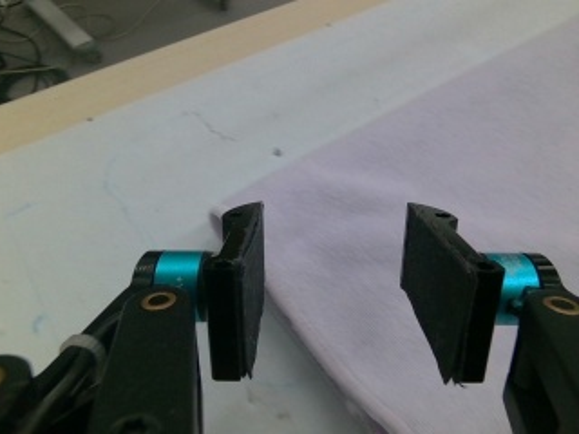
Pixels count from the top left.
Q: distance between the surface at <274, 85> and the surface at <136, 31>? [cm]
138.8 cm
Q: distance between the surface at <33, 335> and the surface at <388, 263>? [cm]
16.5 cm
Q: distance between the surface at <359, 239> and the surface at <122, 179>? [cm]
13.6 cm
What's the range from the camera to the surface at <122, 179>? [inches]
8.8 in
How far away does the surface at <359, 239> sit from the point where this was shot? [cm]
20.3 cm
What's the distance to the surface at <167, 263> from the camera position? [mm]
81 mm
